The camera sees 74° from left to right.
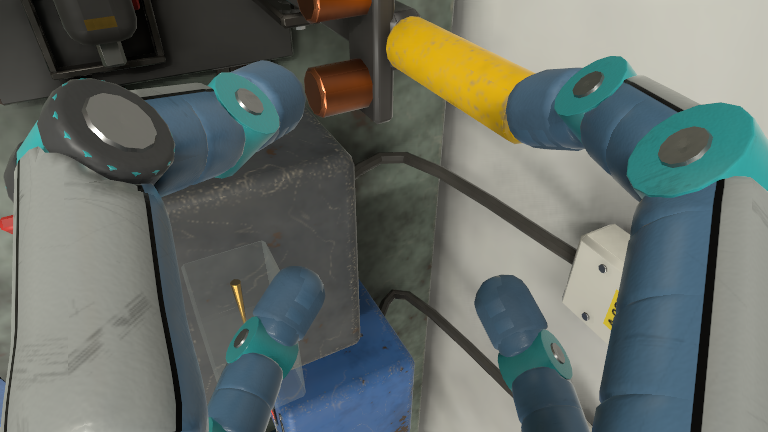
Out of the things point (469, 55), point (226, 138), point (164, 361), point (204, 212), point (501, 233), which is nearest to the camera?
point (164, 361)

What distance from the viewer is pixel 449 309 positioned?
2.216 ft

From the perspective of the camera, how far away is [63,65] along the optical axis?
0.34 metres

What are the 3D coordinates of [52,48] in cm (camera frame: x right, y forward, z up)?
(-21.2, 32.7, 10.7)

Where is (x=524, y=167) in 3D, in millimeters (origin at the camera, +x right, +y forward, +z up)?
(125, 457, 43)

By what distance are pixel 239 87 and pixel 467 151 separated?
1.504ft

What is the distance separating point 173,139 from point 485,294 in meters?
0.09

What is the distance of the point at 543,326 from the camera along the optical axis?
0.13 m

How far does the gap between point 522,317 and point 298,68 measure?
0.35 meters

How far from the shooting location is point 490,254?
548 mm

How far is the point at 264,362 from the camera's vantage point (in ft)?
0.41

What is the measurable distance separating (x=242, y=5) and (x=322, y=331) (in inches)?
9.66

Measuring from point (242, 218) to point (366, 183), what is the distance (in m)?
0.24

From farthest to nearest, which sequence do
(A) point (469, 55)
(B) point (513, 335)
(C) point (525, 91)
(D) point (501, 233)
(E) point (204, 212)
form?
(D) point (501, 233)
(E) point (204, 212)
(A) point (469, 55)
(B) point (513, 335)
(C) point (525, 91)

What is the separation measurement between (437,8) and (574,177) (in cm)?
19.2

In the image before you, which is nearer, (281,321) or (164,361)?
(164,361)

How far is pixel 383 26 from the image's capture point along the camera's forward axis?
0.20 meters

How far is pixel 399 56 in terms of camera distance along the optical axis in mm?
198

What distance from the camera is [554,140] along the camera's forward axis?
9.7 cm

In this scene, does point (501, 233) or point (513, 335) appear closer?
point (513, 335)

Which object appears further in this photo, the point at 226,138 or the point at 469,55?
the point at 469,55

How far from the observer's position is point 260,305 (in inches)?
5.32

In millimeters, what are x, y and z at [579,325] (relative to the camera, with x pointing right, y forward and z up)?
(172, 450, -96)
